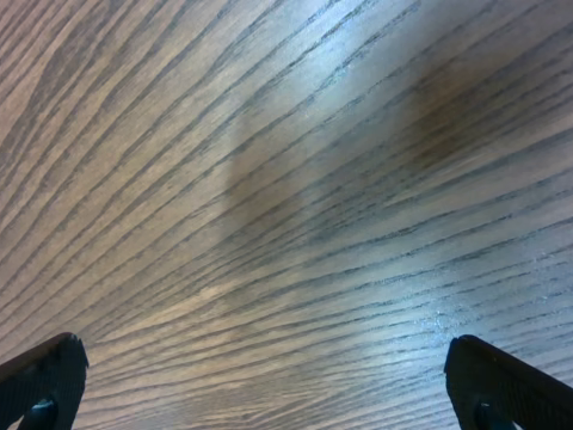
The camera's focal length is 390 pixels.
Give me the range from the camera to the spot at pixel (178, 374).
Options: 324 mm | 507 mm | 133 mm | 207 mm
207 mm
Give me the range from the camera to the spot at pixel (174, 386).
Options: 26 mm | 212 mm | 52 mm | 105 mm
212 mm
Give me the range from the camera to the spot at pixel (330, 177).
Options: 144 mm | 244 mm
144 mm
